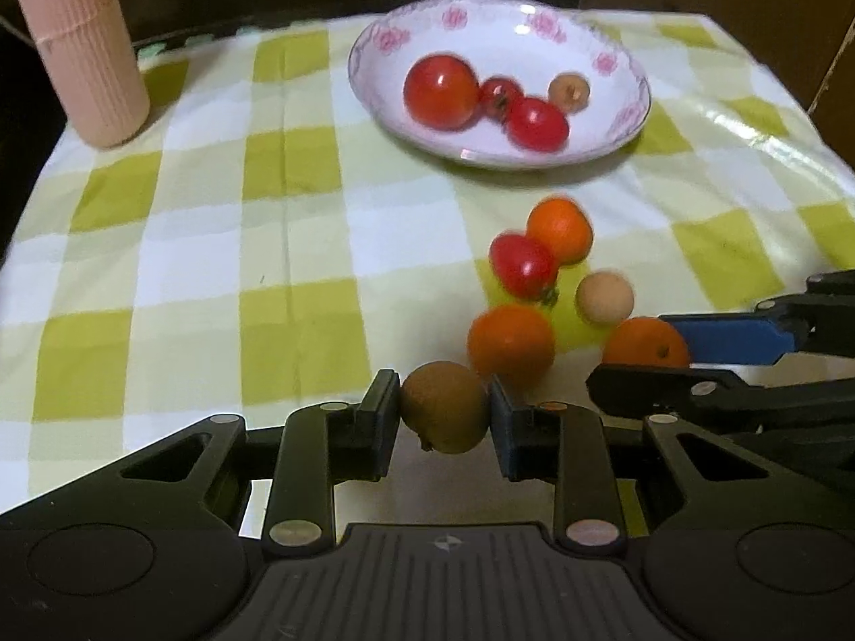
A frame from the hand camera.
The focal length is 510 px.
Would it be a mistake to describe the small tan fruit near [603, 294] as being to the left of the round brownish-green fruit near [442, 404] in this photo? Yes.
Which of the two gets the larger horizontal pixel coordinate, the small tan fruit near [603, 294] or the large red tomato near [442, 84]? The small tan fruit.
